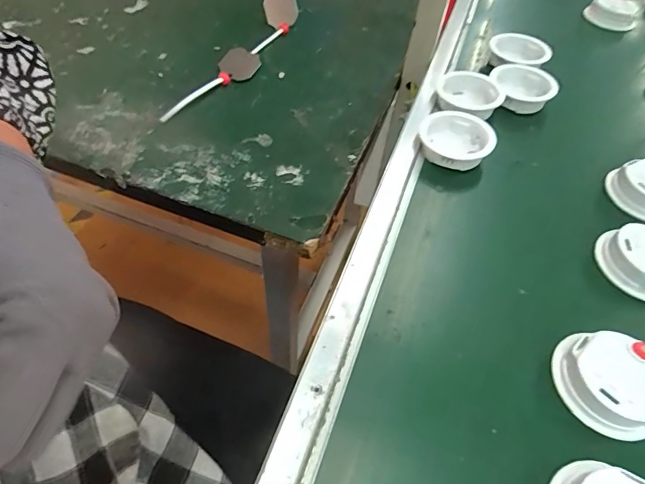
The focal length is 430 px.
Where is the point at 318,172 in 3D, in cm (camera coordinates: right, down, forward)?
(-0.4, -7.2, 44.1)

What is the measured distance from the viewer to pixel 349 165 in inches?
17.70

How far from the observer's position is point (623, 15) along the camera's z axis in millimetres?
610

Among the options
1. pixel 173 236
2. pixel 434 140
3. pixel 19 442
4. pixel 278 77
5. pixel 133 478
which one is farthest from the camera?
pixel 173 236

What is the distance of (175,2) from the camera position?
647 mm

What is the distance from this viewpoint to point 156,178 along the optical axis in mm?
422

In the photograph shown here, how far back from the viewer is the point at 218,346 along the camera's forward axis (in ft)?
1.587

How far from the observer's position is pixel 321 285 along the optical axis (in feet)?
3.391

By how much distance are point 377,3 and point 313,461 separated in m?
0.668

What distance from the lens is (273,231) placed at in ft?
1.290

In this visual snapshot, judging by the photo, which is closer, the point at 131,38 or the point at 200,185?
the point at 200,185

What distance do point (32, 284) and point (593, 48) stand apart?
721 millimetres

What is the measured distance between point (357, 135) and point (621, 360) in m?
0.319

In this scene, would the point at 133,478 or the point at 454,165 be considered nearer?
the point at 133,478

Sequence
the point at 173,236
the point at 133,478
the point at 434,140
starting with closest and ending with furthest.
the point at 133,478
the point at 434,140
the point at 173,236

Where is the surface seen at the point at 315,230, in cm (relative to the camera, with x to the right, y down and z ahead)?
(-0.6, -1.1, 39.5)

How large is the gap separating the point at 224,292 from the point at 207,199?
883mm

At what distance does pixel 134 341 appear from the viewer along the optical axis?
0.393 m

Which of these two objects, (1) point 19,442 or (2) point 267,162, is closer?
(1) point 19,442

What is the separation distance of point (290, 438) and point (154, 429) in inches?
6.56

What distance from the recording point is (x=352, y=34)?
62.0 cm

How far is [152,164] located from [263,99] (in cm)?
15.9

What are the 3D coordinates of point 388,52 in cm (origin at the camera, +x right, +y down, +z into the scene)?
(9.0, -25.8, 57.9)
